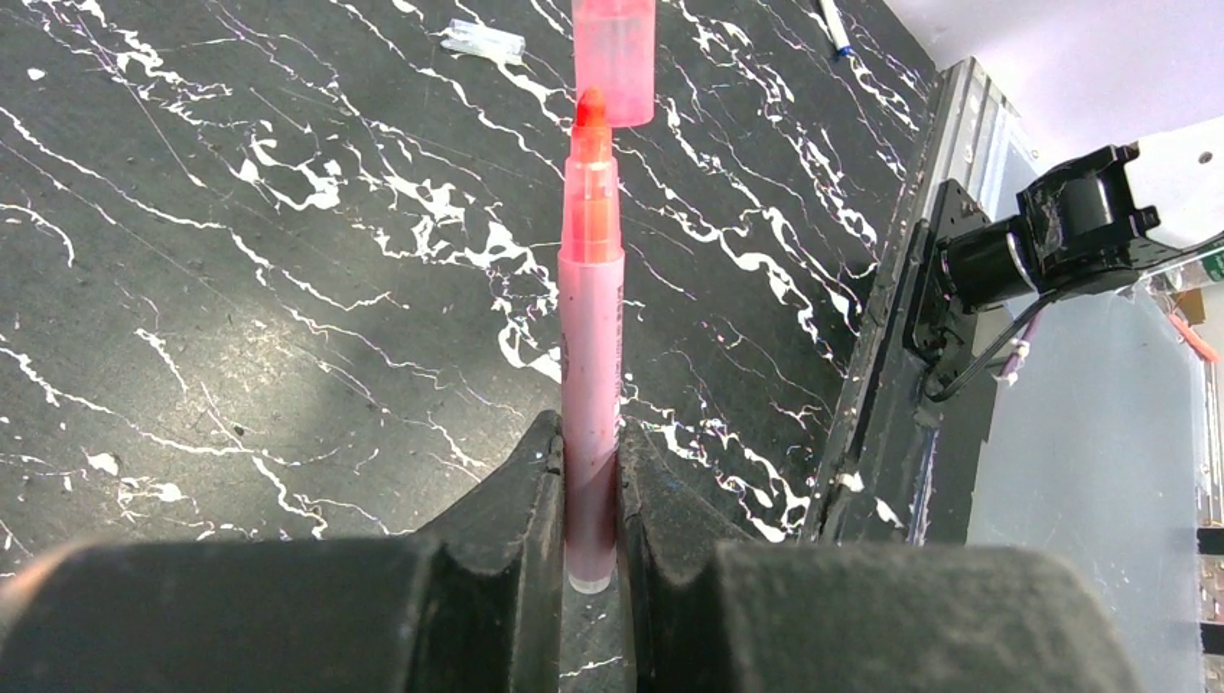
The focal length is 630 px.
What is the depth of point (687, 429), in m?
0.345
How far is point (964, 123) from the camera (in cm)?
62.0
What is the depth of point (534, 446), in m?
0.118
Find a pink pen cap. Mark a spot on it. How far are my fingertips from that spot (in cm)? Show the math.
Where the fingertips would meet: pixel (590, 427), depth ~ 14.9 cm
Pink pen cap: pixel (614, 58), depth ~ 8.8 cm
Forward = object depth - fingertip depth = 8.8 - 14.9 = -6.1 cm
Right of the fingertips ~ 0.4 cm
Down from the fingertips ~ -5.9 cm
Total distance = sqrt(forward**2 + right**2 + down**2) = sqrt((-6.1)**2 + 0.4**2 + (-5.9)**2) = 8.5 cm
